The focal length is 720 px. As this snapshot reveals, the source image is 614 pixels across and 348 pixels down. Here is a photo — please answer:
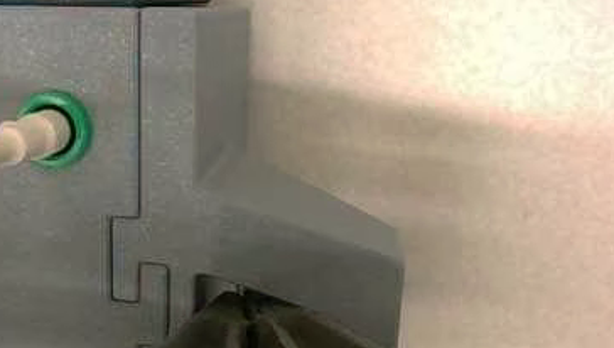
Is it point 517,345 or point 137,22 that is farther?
point 517,345

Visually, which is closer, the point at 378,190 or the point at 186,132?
the point at 186,132

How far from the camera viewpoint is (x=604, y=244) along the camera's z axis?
0.218 meters

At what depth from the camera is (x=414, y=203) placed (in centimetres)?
21.7

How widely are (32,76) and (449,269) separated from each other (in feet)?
0.448

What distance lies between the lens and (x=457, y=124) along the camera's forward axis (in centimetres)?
21.2

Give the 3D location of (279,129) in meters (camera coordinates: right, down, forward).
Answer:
(-0.009, -0.013, 0.214)

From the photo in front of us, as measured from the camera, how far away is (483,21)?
206 mm

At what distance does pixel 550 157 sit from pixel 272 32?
0.086m

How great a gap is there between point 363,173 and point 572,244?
0.063m

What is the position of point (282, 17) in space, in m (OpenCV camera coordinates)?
(-0.008, -0.044, 0.207)

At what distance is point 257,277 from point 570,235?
0.378 ft

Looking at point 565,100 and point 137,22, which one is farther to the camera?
point 565,100

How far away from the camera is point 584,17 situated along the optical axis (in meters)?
0.205

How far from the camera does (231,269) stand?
0.139 m

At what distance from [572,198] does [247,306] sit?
0.124m

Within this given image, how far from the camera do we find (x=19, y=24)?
135mm

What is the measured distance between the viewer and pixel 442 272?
22.2cm

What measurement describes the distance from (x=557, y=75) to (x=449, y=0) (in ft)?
0.117

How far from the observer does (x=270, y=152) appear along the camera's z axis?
216mm

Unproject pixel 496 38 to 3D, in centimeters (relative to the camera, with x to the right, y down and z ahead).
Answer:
(5.1, -3.7, 20.7)
